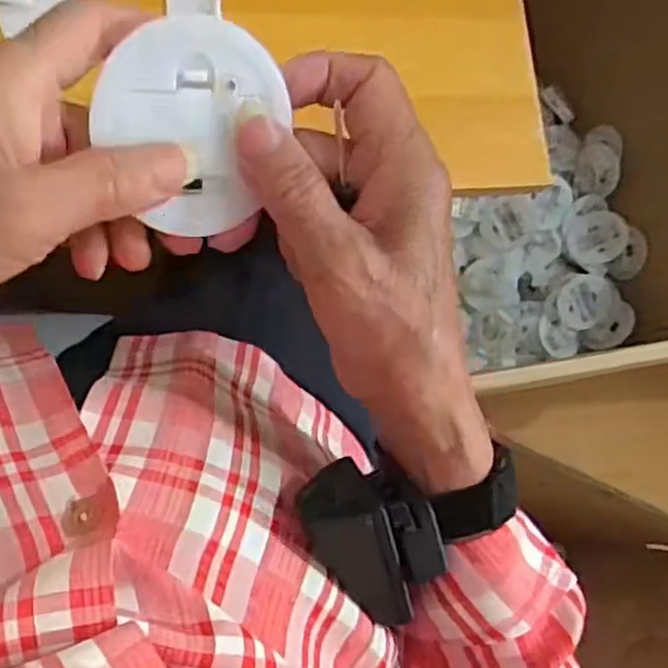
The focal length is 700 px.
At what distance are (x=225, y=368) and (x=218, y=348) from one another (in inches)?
0.59

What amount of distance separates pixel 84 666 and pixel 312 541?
4.11 inches

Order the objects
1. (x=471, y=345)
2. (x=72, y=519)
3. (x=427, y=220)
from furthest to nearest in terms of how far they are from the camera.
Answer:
(x=471, y=345) → (x=427, y=220) → (x=72, y=519)

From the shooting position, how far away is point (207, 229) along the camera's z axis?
0.806 ft

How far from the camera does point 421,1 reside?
0.423 metres

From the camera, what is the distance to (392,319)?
0.233 meters

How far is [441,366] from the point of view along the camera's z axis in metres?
0.245

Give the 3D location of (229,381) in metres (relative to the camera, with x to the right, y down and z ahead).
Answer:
(-0.049, 0.022, 0.316)

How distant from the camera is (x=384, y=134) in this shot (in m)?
0.242

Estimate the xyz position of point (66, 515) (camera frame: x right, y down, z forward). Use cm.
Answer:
(-8.7, 5.9, 21.4)

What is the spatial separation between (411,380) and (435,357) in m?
0.011

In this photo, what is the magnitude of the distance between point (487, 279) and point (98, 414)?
0.750 meters

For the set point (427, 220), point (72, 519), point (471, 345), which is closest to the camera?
point (72, 519)

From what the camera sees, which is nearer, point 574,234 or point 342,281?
point 342,281

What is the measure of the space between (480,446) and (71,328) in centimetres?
23.7

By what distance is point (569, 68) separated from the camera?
1.018 metres

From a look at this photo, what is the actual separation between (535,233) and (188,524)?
78.2 centimetres

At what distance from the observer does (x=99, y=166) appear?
0.203 metres

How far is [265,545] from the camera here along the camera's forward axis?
24.4cm

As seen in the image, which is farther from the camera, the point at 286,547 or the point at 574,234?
the point at 574,234

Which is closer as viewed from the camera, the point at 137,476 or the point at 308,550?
the point at 137,476

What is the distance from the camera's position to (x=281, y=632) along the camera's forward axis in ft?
0.782

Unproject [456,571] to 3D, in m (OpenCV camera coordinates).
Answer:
(0.047, 0.092, 0.269)
